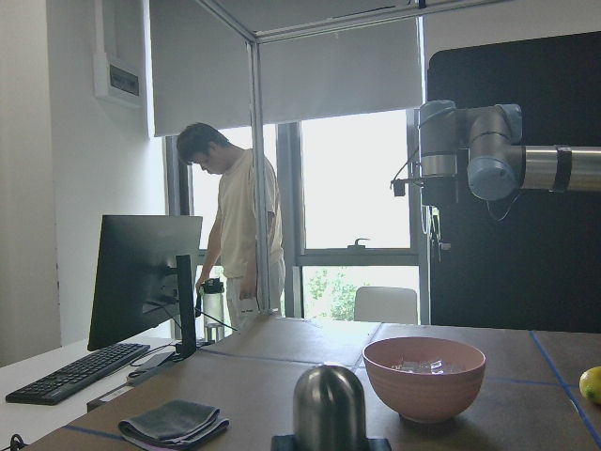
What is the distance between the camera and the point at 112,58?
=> 2.537 meters.
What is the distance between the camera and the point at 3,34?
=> 2.241 meters.
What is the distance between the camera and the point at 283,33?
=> 1.384 meters.
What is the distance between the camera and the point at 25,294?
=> 2.221 meters.
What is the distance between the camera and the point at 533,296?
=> 2.023 meters.
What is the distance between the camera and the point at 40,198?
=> 2.182 meters.
